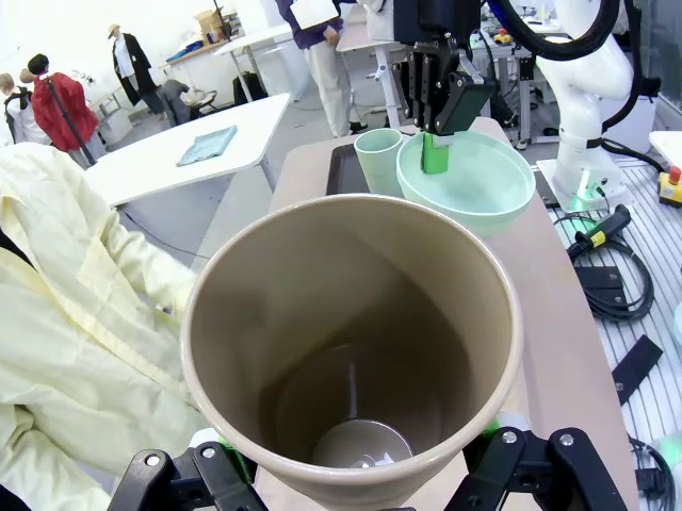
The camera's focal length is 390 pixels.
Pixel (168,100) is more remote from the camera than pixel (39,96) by 3.8 feet.
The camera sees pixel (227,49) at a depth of 10.1 feet.
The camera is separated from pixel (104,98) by 15.5 feet.
